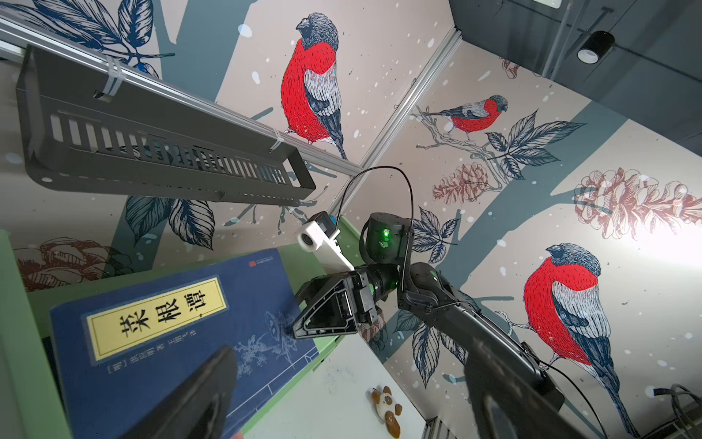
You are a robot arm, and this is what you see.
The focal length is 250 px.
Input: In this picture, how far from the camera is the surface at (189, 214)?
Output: Around 23.0 in.
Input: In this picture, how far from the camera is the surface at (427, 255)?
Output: Around 32.8 in.
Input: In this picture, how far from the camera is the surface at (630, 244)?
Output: Around 23.4 in.
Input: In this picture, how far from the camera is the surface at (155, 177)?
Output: Around 11.8 in.
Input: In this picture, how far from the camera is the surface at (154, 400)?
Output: Around 7.8 in.
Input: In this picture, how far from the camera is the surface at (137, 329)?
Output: Around 8.5 in.
